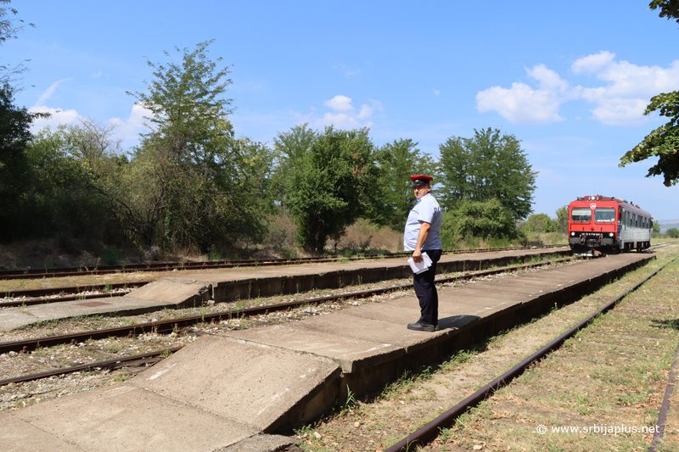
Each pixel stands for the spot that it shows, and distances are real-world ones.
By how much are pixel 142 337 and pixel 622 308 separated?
10.7 m

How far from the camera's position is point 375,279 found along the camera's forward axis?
48.5 ft

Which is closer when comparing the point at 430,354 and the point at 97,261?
the point at 430,354

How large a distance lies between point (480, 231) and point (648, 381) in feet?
127

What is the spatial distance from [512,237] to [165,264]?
3652 cm

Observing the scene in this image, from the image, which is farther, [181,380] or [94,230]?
[94,230]

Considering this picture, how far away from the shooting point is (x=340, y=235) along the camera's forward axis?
91.4 feet

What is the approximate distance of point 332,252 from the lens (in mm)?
28156

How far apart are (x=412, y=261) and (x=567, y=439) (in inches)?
95.3

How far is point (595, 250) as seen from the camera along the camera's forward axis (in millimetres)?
29422

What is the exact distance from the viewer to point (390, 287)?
39.7 feet

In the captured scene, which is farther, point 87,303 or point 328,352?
point 87,303

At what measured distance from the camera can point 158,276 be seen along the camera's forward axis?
13117 millimetres

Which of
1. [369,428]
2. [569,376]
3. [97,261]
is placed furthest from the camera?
[97,261]

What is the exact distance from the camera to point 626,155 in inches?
290

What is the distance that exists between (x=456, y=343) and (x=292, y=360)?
3.09m

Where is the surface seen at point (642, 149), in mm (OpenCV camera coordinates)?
(4674, -1180, 7188)

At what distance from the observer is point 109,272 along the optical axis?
549 inches

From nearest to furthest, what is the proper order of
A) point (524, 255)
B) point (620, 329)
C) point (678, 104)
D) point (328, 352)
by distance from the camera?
point (328, 352) → point (678, 104) → point (620, 329) → point (524, 255)

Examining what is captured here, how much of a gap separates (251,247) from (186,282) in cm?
1509

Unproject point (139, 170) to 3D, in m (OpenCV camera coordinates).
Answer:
(-8.77, -2.42, 20.41)

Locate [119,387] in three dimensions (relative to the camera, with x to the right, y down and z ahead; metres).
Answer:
(-2.05, 1.51, 4.32)

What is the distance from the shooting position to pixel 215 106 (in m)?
23.1
